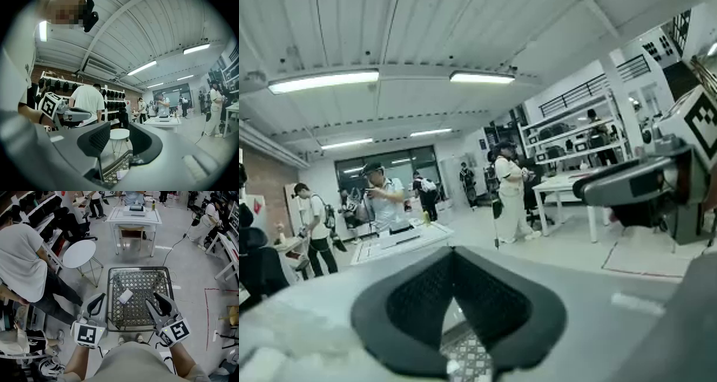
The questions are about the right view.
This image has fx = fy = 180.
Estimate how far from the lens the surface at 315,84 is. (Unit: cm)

~110.3 cm

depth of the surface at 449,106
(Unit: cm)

~377.5 cm

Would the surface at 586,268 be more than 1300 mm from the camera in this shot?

yes

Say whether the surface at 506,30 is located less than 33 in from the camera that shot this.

no

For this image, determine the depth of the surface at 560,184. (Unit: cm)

~220.4 cm

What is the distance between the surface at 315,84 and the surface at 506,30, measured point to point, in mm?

~2345 mm

